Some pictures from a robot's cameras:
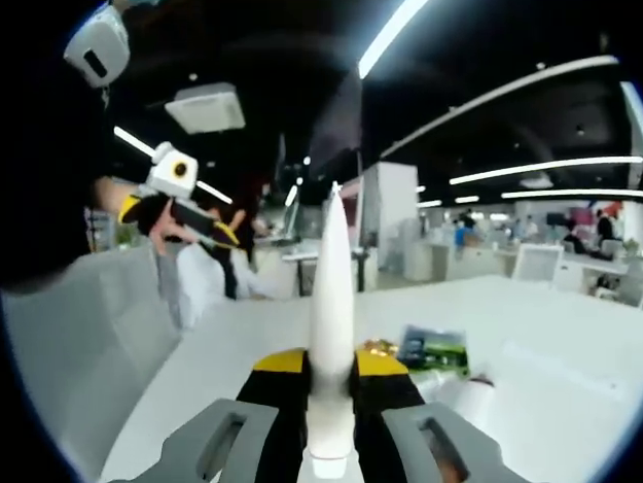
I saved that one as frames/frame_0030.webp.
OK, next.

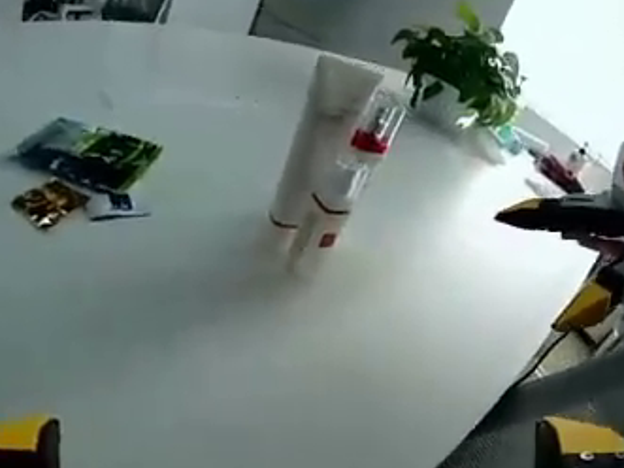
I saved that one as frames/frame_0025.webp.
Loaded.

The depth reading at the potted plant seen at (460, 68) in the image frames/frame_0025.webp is 1.0 metres.
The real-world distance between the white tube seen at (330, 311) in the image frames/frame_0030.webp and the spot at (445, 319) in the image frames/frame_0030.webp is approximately 0.5 metres.
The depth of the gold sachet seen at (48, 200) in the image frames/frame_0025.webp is 0.3 metres.
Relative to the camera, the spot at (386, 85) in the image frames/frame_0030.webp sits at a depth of 2.3 metres.
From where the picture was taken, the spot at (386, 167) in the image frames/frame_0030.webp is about 4.6 metres away.
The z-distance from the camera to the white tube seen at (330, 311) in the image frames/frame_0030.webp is 0.1 metres.
